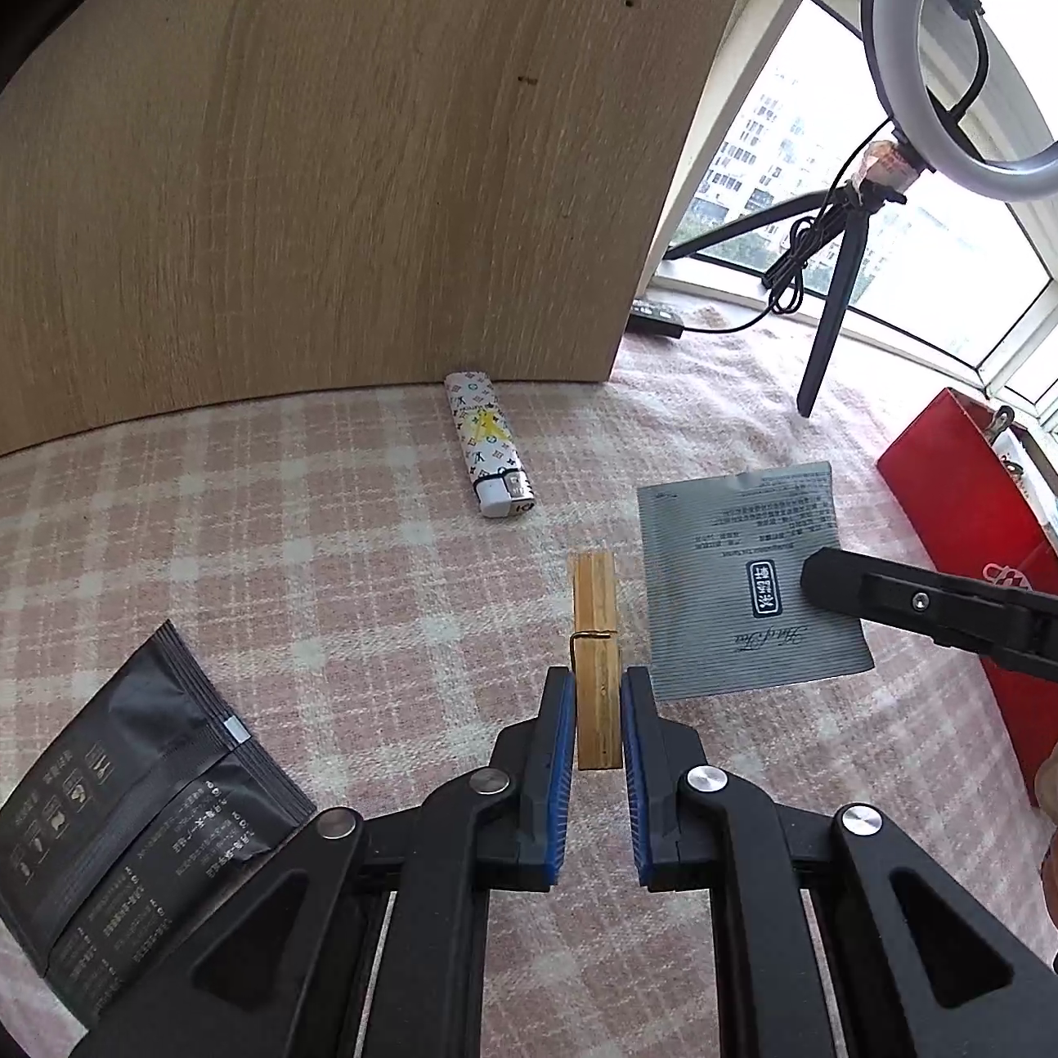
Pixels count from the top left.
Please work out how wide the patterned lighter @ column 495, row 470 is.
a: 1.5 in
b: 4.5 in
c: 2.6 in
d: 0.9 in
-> d
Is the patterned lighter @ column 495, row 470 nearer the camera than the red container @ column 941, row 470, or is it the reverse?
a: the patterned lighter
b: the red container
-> a
